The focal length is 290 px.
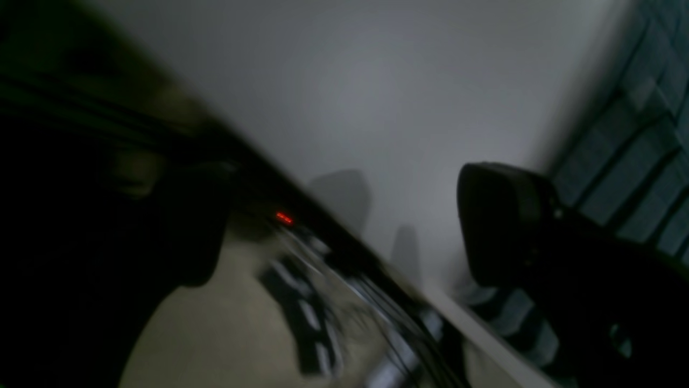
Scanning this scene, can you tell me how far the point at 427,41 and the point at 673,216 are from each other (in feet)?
0.62

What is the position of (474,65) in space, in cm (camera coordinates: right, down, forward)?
(7.5, -8.0, 17.6)

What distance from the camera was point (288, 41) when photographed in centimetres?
16.8

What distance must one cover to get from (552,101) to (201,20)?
214mm

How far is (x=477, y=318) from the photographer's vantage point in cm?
16.8

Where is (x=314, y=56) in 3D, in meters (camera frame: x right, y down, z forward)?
(-0.021, -0.082, 0.169)

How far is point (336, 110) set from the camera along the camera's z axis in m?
0.17

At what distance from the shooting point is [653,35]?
0.18m

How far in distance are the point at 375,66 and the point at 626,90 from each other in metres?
0.16

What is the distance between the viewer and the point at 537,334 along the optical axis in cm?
16.7

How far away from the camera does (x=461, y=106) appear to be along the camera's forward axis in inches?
6.92

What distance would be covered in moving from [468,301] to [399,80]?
13.6 cm

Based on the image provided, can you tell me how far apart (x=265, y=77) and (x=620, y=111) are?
22.0cm

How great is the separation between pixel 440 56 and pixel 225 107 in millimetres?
129

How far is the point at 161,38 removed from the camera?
0.534 feet

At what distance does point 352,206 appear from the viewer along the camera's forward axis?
0.17 metres

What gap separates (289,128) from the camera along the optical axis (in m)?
0.17

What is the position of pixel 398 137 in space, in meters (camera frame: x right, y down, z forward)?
(0.028, -0.035, 0.173)
